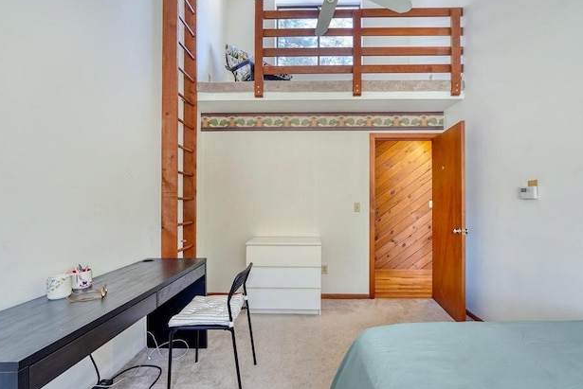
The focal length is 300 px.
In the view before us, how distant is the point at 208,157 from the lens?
3498mm

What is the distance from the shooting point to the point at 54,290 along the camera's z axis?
1.33m

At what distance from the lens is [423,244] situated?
15.7 feet

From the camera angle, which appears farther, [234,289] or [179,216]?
[179,216]

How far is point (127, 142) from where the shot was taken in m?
2.07

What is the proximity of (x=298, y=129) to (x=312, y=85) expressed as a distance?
2.16 ft

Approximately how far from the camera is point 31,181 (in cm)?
135

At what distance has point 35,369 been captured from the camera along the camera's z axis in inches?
33.6

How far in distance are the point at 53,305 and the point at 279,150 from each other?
257 centimetres

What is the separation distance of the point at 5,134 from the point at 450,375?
1.90 meters

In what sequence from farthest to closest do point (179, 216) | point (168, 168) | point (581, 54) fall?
point (179, 216) → point (168, 168) → point (581, 54)

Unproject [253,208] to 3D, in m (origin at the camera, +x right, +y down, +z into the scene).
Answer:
(-0.45, 0.17, 3.50)

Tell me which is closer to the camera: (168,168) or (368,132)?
(168,168)

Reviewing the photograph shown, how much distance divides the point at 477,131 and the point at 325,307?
7.61ft

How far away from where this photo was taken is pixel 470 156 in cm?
289

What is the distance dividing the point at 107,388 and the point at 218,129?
8.49 ft

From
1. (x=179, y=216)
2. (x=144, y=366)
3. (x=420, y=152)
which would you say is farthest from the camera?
(x=420, y=152)

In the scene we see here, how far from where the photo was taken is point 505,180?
2.36 metres

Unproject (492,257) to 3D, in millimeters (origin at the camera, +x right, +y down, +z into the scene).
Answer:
(1733, 547, 2563)

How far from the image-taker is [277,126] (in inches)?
136

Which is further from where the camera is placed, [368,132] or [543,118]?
[368,132]

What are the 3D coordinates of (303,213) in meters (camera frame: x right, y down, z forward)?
(0.15, 0.22, 3.48)

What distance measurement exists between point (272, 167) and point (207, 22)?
1.81m
